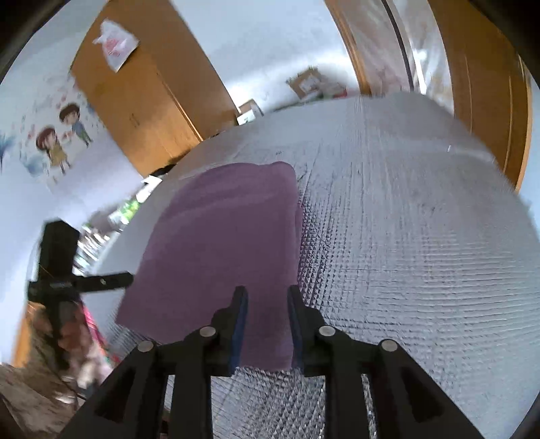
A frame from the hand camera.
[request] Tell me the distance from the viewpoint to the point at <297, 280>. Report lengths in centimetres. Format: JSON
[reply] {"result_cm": 16.4}
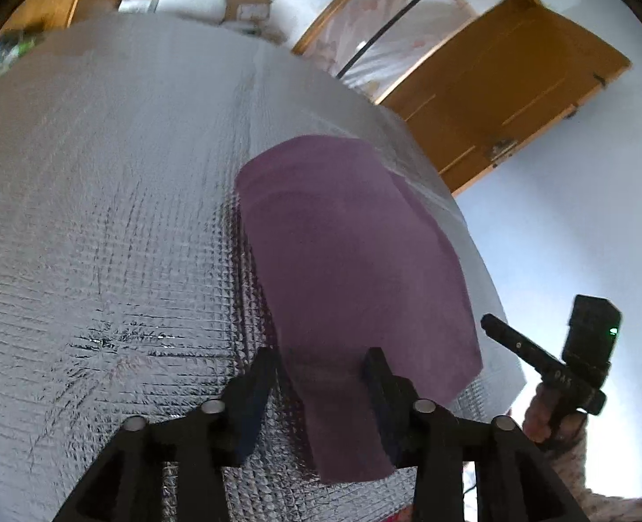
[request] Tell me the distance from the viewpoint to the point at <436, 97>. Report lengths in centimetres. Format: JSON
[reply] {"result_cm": 130.8}
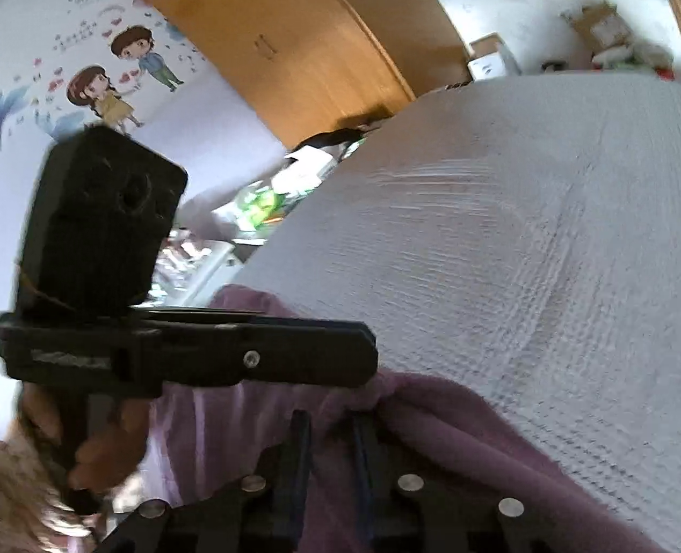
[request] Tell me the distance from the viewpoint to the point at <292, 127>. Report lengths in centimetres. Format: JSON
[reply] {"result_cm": 138.0}
